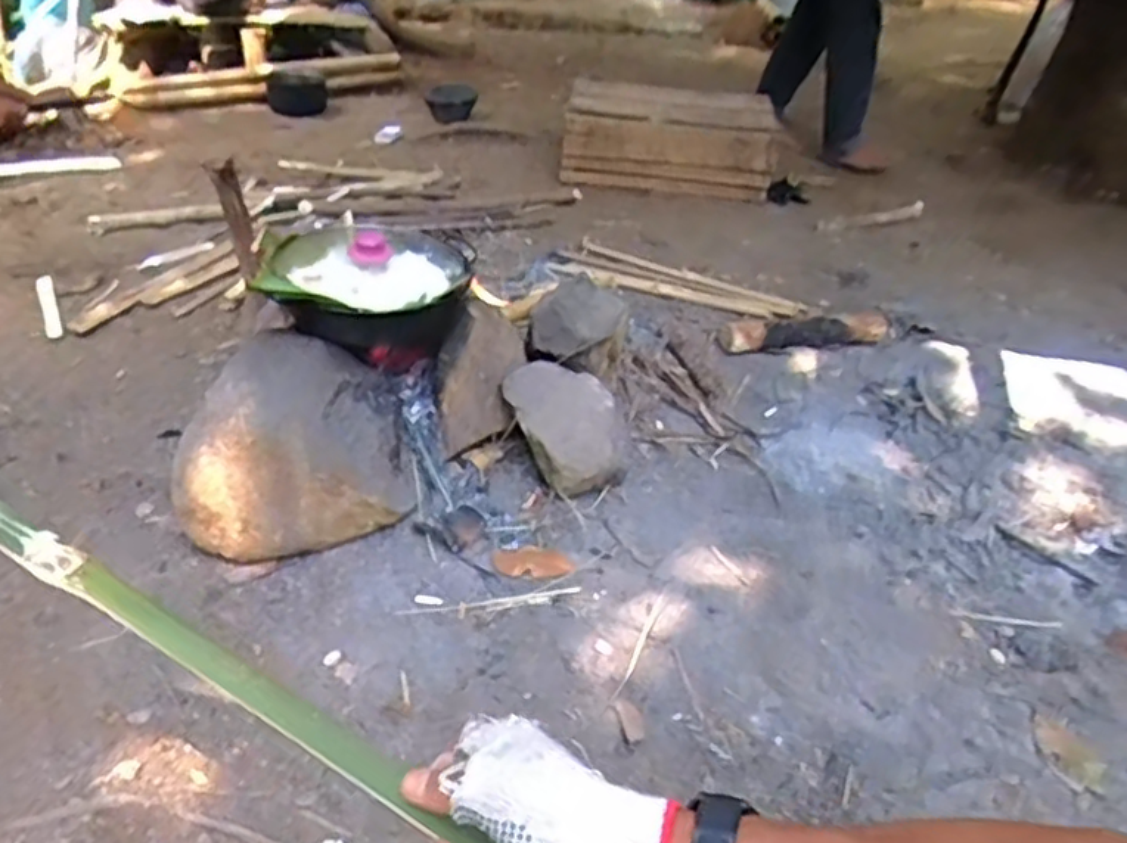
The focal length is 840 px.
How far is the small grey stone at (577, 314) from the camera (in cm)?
126.8
